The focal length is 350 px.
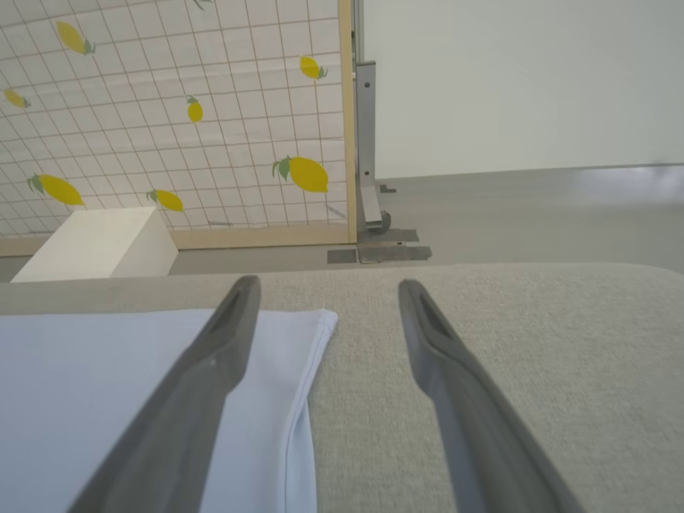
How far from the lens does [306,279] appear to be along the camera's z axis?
0.320 metres

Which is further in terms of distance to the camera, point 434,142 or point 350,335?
point 434,142

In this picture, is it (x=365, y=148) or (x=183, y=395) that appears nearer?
(x=183, y=395)

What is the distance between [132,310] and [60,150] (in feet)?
2.186

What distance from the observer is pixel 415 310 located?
0.093m

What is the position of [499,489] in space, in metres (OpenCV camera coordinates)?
(0.026, 0.038, 0.057)

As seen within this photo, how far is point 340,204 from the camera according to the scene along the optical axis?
818 mm

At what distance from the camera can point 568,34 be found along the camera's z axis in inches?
29.26

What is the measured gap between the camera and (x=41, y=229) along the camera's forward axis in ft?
2.824

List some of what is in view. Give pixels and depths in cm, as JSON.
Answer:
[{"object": "lemon-patterned panel", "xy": [111, 107], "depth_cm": 65.2}]

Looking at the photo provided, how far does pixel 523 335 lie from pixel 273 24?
59.5 cm

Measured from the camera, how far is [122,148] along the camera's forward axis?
0.712m

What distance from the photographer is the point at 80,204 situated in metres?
0.808

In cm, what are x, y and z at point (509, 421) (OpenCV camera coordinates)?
(3.0, 3.0, 6.5)

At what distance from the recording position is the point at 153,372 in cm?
23.8

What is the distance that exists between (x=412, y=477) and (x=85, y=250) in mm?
792

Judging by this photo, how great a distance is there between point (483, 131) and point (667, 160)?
1.694 ft

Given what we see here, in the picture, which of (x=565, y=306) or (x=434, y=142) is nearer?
(x=565, y=306)
